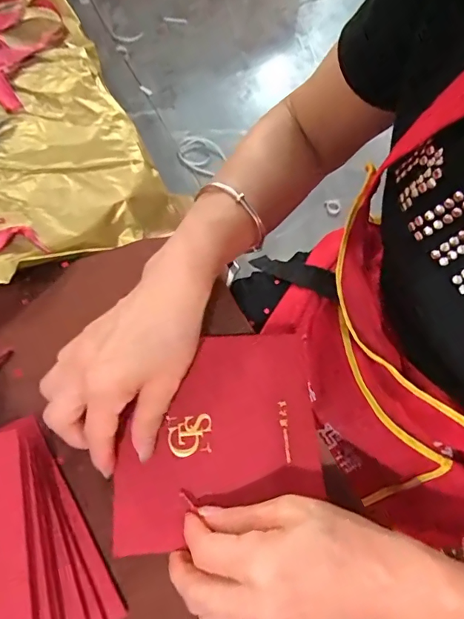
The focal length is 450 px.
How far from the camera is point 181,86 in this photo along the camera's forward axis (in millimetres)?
1205

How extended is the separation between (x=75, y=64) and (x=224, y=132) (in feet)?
2.456

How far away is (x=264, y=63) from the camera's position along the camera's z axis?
1229mm

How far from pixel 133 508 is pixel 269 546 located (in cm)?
10.0

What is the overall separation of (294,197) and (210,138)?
839 millimetres

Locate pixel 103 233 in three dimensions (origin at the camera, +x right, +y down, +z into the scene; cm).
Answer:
(-11.5, -6.7, 39.7)

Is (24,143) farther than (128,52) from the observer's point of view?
No

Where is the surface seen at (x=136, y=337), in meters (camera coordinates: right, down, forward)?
(-0.056, 0.016, 0.259)

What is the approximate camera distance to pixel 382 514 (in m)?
0.392

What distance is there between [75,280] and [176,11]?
1.320 meters

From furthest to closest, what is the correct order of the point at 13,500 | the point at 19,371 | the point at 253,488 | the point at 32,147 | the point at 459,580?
the point at 32,147
the point at 19,371
the point at 253,488
the point at 13,500
the point at 459,580

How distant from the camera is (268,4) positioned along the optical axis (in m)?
1.409

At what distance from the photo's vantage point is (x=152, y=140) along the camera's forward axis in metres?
1.093

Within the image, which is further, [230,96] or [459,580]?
[230,96]

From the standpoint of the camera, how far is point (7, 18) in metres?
0.459

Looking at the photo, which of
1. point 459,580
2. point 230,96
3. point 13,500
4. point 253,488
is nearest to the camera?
point 459,580

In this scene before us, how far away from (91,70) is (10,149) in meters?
0.120

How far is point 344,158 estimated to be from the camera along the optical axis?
1.206ft

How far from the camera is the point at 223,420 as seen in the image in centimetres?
31.1

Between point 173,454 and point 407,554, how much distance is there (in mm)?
150

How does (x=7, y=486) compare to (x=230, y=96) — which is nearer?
(x=7, y=486)

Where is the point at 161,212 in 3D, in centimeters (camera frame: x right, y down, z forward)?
(-6.7, -9.3, 42.9)

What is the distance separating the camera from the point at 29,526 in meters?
0.261
